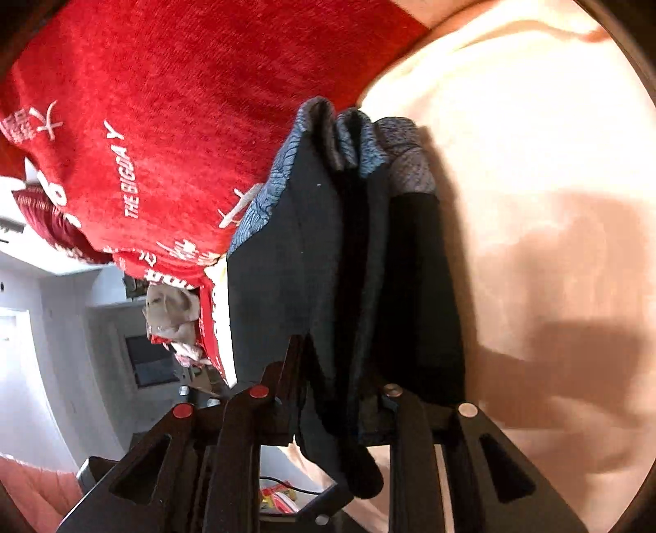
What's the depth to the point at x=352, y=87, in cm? 13.9 cm
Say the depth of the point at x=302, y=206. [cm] 11.0 cm
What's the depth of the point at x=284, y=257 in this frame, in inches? 6.2 in
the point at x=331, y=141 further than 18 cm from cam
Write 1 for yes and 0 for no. 0
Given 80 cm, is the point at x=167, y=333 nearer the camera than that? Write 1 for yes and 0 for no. 0
